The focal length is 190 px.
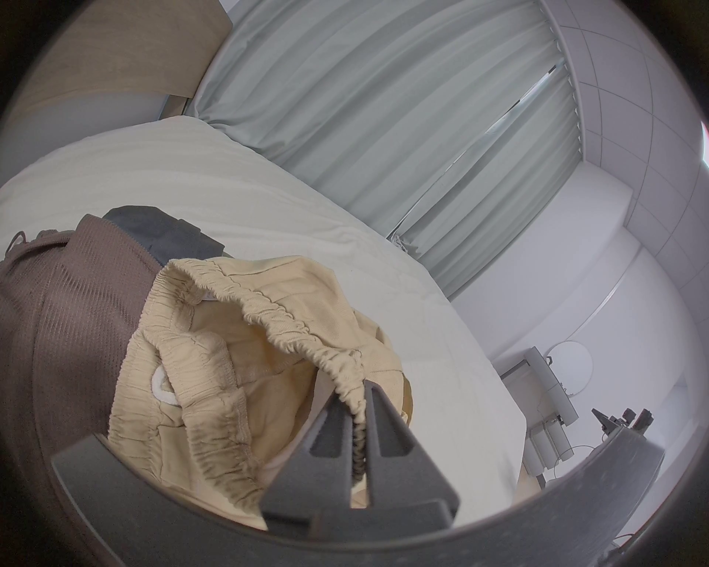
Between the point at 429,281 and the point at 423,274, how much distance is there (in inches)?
2.72

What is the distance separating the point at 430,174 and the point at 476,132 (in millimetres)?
462

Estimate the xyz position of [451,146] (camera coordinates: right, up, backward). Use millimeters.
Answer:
(623, 878, -980)

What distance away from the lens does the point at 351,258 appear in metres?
0.576

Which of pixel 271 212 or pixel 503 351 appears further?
pixel 503 351

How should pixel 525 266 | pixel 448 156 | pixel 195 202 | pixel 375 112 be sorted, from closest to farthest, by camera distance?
pixel 195 202 < pixel 375 112 < pixel 448 156 < pixel 525 266

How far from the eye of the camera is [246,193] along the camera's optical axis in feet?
1.329

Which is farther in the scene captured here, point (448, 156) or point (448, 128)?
point (448, 156)

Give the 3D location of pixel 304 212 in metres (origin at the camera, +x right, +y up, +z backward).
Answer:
(-0.159, 0.228, -0.582)

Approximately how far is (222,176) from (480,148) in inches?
59.46

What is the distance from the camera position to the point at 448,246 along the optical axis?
163.2 centimetres

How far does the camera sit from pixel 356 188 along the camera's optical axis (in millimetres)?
1079

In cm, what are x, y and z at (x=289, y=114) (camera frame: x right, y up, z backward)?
(-30.2, 79.5, -69.1)

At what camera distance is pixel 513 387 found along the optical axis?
180.3cm

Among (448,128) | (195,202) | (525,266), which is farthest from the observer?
(525,266)

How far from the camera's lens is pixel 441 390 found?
390 mm

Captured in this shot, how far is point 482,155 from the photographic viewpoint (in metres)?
1.048

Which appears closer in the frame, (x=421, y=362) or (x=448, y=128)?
(x=421, y=362)

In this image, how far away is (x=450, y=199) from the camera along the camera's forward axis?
124.1cm

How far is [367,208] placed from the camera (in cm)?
120.0

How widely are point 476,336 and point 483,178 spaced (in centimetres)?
169.1

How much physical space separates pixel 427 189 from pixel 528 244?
61.89 inches

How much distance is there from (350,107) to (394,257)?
0.839 meters
